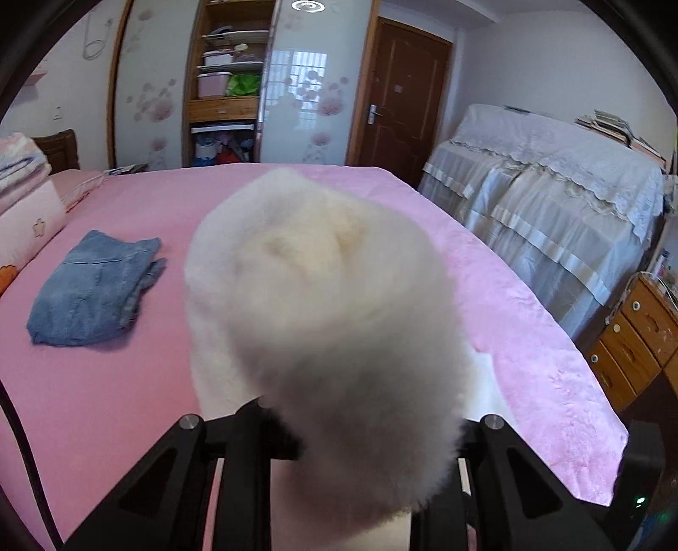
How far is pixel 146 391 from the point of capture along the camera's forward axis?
24.3 cm

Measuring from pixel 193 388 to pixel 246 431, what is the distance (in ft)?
0.86

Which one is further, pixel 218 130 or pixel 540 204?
pixel 218 130

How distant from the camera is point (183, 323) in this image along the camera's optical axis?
34.2 centimetres

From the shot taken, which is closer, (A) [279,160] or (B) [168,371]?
(B) [168,371]

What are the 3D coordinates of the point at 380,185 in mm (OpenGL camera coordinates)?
(193, 452, -1084)

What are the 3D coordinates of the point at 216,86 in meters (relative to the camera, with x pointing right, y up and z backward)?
(-0.979, 1.625, -1.473)

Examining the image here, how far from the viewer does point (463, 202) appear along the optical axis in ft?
4.50

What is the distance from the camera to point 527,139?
100.2 cm

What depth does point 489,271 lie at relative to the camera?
0.57 m

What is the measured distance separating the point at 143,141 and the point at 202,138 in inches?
21.16

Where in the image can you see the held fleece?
[322, 305]

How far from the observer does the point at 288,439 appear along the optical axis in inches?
2.77

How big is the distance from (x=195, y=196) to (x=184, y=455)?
932mm

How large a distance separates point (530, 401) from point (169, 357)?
20.75 inches

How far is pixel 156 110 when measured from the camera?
4.304 ft

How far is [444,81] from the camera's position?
203.7cm
